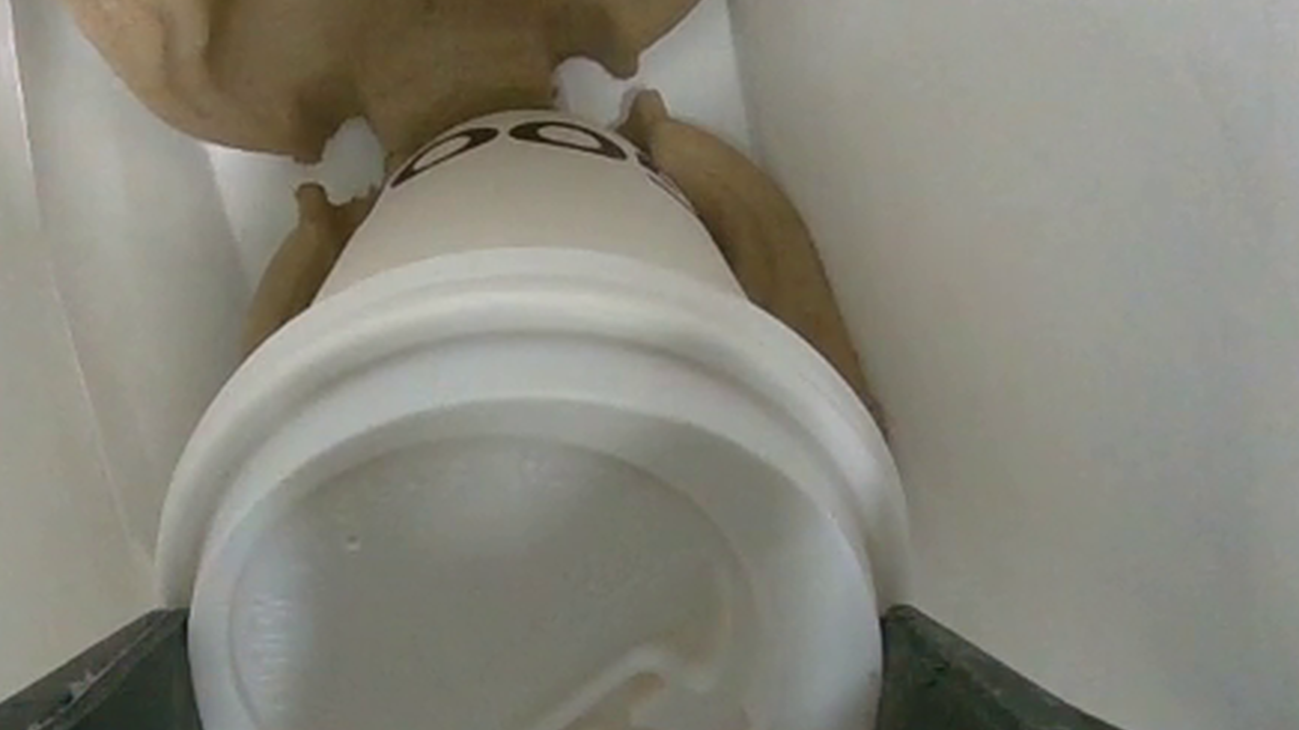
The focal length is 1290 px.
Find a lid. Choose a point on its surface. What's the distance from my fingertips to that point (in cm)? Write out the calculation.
Where the fingertips would meet: at (532, 632), depth ≈ 14.9 cm
Lid: at (531, 534), depth ≈ 13.3 cm
Ahead = object depth - fingertip depth = 13.3 - 14.9 = -1.6 cm
Right of the fingertips ≈ 0.0 cm
Down from the fingertips ≈ -1.2 cm
Distance = √(ahead² + right² + down²) = √((-1.6)² + 0.0² + (-1.2)²) = 2.0 cm
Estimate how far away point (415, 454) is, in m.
0.129
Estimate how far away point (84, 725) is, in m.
0.109
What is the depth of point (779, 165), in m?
0.272
